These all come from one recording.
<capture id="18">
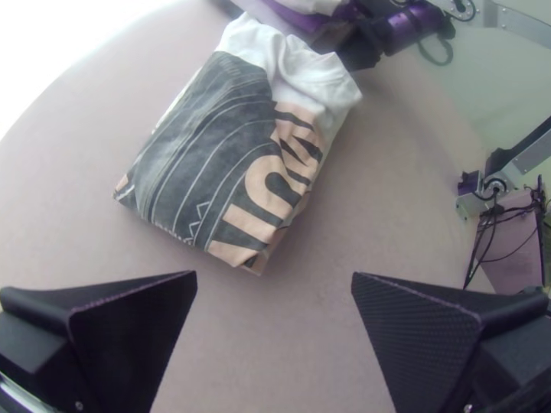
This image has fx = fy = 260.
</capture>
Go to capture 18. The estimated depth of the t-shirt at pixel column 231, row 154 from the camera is 0.217 m.
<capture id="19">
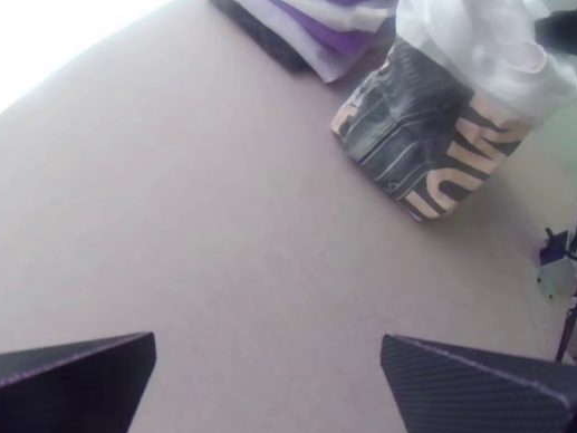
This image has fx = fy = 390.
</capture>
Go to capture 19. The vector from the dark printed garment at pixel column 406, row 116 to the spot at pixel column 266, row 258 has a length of 0.191 m.
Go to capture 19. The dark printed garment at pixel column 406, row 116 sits 0.355 m from the camera.
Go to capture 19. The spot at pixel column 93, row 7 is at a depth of 0.410 m.
